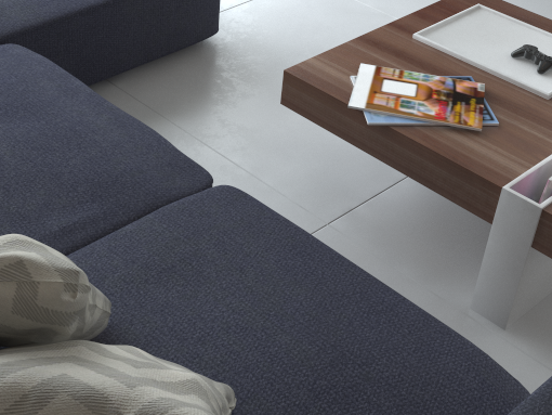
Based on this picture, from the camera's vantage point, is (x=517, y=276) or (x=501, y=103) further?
(x=501, y=103)

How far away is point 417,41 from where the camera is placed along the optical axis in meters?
2.58

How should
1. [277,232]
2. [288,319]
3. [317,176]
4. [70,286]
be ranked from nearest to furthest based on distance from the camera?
[70,286] < [288,319] < [277,232] < [317,176]

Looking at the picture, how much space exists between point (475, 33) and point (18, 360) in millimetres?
1771

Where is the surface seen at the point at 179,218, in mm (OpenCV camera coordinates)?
(-198, 22, 1954)

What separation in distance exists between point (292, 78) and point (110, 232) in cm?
71

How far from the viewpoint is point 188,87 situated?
295 centimetres

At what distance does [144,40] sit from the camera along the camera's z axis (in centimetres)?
292

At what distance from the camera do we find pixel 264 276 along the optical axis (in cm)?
182

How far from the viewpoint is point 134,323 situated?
5.53ft

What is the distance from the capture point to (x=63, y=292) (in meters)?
1.30

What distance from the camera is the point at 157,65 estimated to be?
3.05 m

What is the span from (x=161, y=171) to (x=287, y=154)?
0.69m

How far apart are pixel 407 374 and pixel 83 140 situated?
906 mm

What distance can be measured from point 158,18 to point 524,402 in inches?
74.0

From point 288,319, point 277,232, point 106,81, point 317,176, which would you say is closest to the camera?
point 288,319

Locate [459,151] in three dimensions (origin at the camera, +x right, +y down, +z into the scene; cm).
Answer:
(40, -13, 217)

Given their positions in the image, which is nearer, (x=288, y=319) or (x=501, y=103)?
(x=288, y=319)

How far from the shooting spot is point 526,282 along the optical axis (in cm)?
218

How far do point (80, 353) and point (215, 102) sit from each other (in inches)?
65.4

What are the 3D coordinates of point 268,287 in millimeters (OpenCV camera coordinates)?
(-15, 147, 1798)

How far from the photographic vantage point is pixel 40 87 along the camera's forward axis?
7.56 feet
